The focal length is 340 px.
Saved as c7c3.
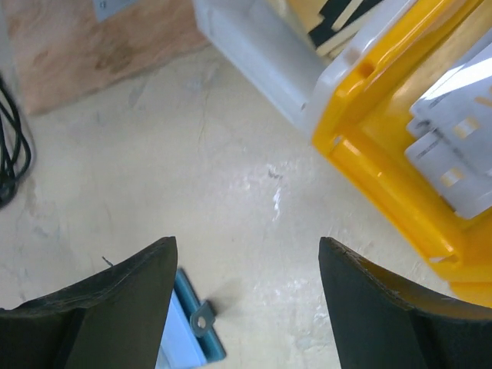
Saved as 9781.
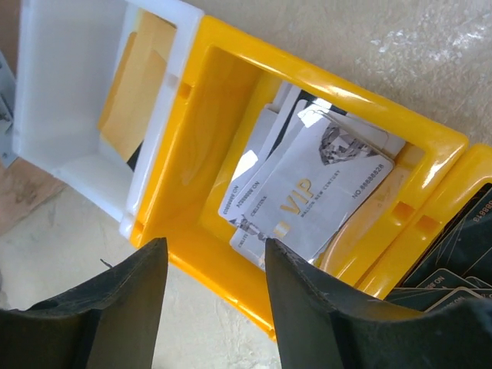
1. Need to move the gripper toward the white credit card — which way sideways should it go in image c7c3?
right
